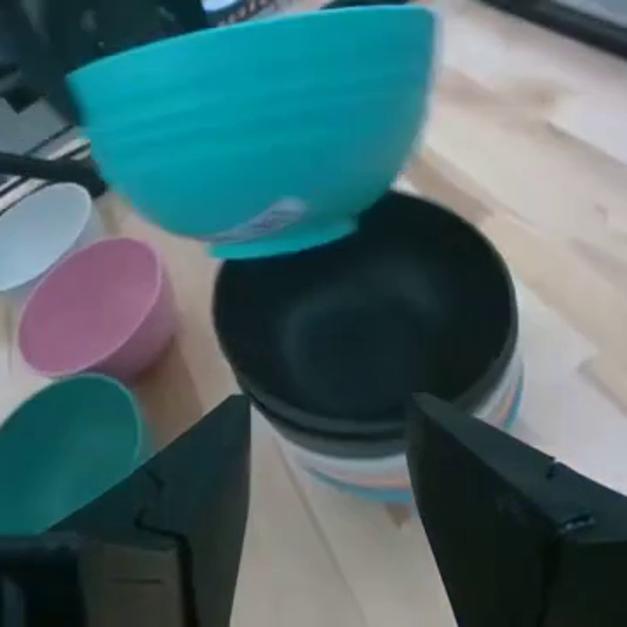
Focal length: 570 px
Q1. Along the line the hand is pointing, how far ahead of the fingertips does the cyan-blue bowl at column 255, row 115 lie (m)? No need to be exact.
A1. Still 0.08m.

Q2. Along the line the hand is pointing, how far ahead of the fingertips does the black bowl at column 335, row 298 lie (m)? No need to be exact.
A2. Still 0.22m.

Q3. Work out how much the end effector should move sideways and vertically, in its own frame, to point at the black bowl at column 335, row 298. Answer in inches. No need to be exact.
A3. To line the gripper up with the black bowl at column 335, row 298 in its own frame, it should move 1in to the right and 2in down.

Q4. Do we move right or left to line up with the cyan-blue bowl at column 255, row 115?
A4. For the cyan-blue bowl at column 255, row 115, it's left.

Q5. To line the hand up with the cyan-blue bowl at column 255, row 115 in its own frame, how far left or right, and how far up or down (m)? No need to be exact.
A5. It's 0.02m to the left and 0.05m up in the gripper's frame.

